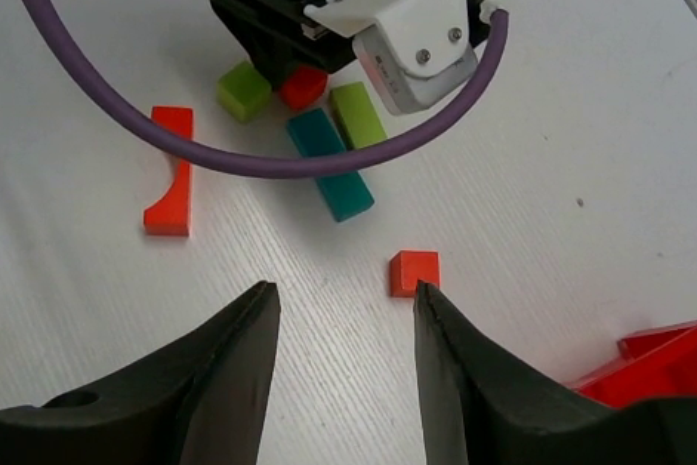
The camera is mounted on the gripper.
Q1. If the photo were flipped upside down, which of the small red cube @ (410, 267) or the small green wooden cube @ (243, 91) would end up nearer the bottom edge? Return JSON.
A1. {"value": "the small green wooden cube"}

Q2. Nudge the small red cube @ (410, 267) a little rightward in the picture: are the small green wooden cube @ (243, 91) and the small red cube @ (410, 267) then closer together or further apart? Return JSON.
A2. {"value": "further apart"}

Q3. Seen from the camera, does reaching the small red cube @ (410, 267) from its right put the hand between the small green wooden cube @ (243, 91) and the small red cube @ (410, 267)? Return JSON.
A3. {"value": "no"}

